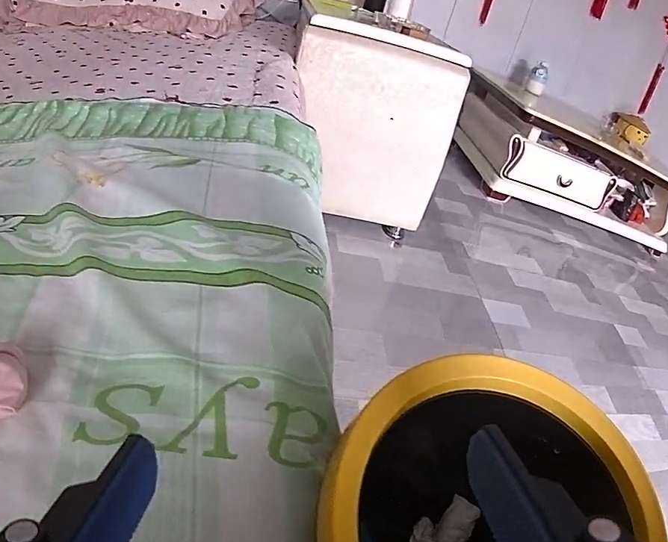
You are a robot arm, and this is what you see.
Operator: Pixel (30, 495) and pixel (0, 285): which of them is farther from the lens?
Robot: pixel (0, 285)
Operator: How far into the scene is pixel (220, 27), counting from the camera? Round it.
Robot: about 1.3 metres
Operator: Is it the case that pixel (593, 260) lies farther from the camera than pixel (116, 4)? True or false?
Robot: true
Operator: Work out how far pixel (369, 123) is from the camera's viewpoint. Round it.
Robot: about 1.2 metres
Operator: Straight-line distance, pixel (30, 495) to pixel (369, 123)? Round it.
Robot: about 1.1 metres
